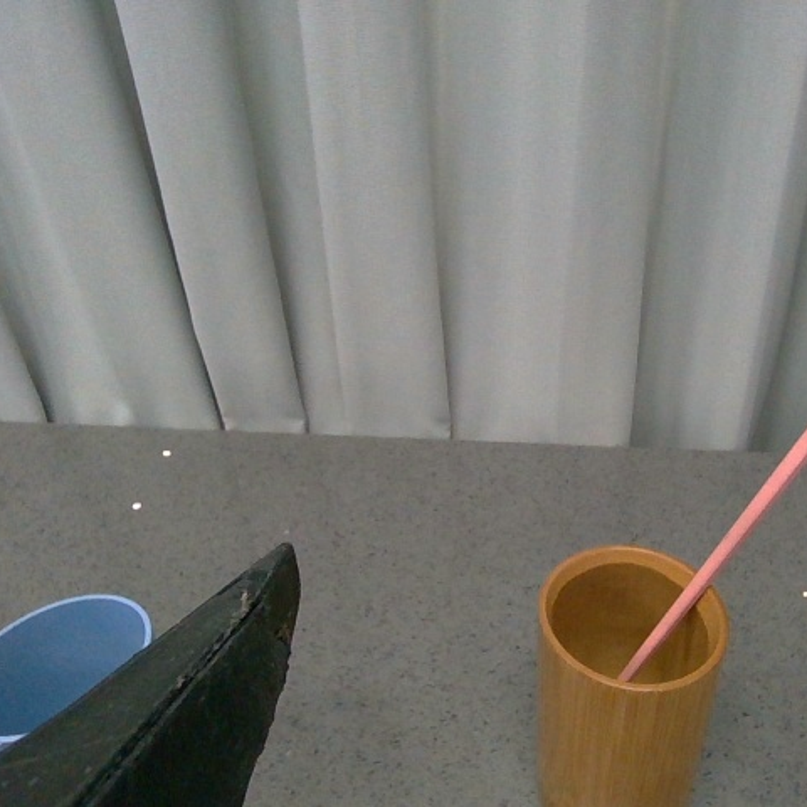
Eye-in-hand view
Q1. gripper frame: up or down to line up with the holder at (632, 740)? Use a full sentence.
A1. In gripper coordinates, pointing straight at the holder at (632, 740) requires the gripper to move down.

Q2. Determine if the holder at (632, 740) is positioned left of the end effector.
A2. No

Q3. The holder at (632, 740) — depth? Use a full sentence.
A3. The distance between the lens and the holder at (632, 740) is 27.2 cm.

